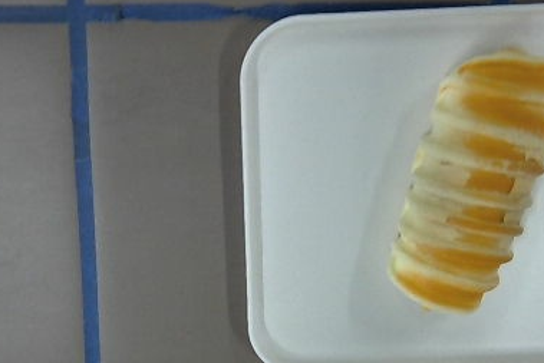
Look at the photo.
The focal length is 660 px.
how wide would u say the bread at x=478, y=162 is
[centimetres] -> 6.4 centimetres
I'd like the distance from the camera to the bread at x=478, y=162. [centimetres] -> 34.9 centimetres
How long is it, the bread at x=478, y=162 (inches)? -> 5.8 inches
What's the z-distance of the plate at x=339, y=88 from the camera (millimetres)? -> 381 millimetres
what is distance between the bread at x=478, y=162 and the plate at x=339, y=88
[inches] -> 3.4 inches
